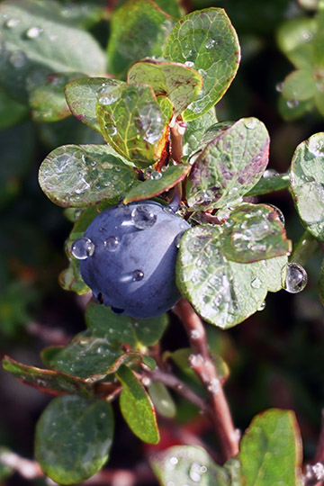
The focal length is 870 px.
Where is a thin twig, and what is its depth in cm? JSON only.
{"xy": [208, 379], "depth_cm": 8.7}
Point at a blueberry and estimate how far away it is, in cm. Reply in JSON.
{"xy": [133, 257], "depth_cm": 6.9}
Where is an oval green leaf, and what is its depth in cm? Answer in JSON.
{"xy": [205, 54], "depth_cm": 7.4}
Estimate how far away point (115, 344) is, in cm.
8.9
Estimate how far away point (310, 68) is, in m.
0.110
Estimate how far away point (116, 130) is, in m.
0.071
